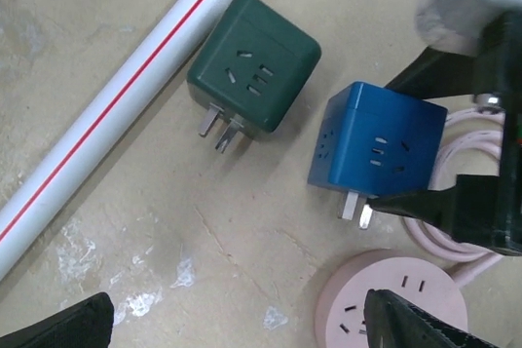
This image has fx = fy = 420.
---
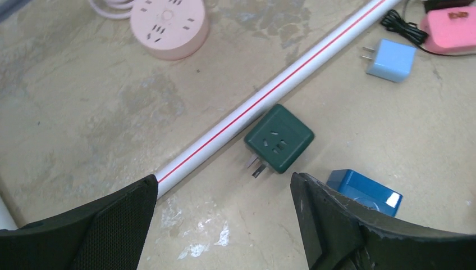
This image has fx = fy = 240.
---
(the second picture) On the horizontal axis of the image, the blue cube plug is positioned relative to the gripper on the right.
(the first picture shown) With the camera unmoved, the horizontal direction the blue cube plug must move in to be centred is left.
